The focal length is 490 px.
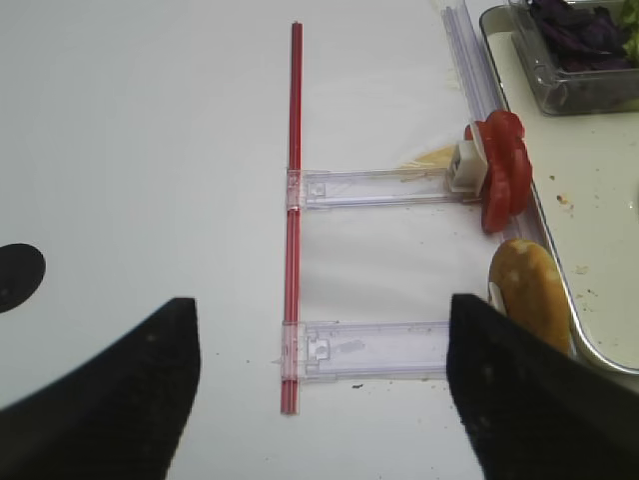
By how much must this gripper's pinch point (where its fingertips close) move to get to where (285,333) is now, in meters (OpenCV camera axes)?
(-0.026, 0.053, 0.219)

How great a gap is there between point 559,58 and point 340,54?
20.2cm

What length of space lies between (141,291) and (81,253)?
64 millimetres

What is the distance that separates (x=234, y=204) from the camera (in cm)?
40.4

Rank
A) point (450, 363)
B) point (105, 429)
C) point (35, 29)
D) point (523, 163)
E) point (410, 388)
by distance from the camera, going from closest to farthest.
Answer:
point (105, 429)
point (450, 363)
point (410, 388)
point (523, 163)
point (35, 29)

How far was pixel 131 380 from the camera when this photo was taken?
8.2 cm

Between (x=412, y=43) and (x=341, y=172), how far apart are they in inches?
7.13

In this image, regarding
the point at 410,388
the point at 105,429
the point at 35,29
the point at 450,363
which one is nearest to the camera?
the point at 105,429

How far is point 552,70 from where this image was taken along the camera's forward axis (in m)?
0.410

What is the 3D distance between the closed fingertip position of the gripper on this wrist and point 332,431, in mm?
212

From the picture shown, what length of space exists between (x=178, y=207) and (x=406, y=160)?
19.6 cm

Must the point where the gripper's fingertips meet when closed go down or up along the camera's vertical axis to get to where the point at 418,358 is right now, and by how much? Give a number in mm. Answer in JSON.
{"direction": "down", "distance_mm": 66}

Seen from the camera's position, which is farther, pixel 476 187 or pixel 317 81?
pixel 317 81

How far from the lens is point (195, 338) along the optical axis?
0.383 ft

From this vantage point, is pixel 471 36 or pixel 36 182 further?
pixel 471 36

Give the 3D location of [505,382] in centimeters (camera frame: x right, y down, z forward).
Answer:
(3.3, 2.9, 8.8)

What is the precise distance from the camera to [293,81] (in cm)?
48.2

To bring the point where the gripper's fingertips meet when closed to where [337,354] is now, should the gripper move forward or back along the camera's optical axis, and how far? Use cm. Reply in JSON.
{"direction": "forward", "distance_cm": 21.0}

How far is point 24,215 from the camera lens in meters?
0.409

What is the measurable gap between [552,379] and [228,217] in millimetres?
339

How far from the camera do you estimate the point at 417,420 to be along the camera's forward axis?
305 millimetres

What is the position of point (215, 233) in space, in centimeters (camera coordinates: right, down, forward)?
(-8.4, 1.3, 38.9)

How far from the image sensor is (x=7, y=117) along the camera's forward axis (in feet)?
1.558

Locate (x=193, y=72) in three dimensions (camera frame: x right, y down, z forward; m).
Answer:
(-0.129, -0.146, 0.497)

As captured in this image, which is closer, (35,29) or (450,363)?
(450,363)

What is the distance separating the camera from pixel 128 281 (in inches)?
14.56

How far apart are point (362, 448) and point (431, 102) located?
0.302 metres
